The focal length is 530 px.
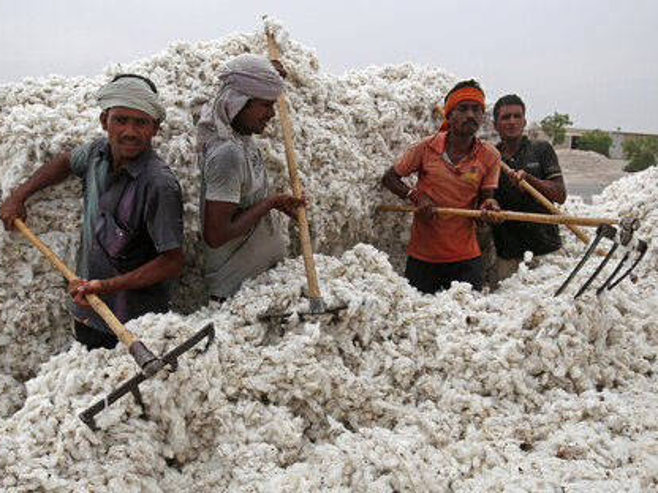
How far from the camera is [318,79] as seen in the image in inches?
130

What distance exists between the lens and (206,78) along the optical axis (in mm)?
2783

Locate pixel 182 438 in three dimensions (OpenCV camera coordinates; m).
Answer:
(-0.50, 0.65, 1.76)

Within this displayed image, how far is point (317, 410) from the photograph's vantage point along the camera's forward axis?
2015 mm

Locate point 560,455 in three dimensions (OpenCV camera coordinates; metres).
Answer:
(0.81, 0.74, 1.91)

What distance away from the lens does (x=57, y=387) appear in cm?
177

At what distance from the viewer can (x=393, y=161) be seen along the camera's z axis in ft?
11.7

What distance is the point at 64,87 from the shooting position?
2.69 meters

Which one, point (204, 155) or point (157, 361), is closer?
point (157, 361)

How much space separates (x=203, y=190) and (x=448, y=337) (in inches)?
48.4

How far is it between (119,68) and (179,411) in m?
1.86

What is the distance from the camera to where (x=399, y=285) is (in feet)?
8.31

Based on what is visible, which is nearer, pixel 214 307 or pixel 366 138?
pixel 214 307

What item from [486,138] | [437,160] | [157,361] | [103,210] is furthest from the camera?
[486,138]

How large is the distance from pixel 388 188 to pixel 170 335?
184 cm

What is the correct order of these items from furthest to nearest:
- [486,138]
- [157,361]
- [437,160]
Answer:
[486,138] → [437,160] → [157,361]

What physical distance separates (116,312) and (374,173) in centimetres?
197

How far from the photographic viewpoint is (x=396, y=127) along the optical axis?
3.61 m

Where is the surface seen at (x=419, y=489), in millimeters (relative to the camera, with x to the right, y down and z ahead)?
(291, 785, 1725)

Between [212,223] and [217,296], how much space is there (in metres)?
0.43

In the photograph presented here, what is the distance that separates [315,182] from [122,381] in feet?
5.56

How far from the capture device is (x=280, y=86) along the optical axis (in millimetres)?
2202

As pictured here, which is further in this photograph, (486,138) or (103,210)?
(486,138)
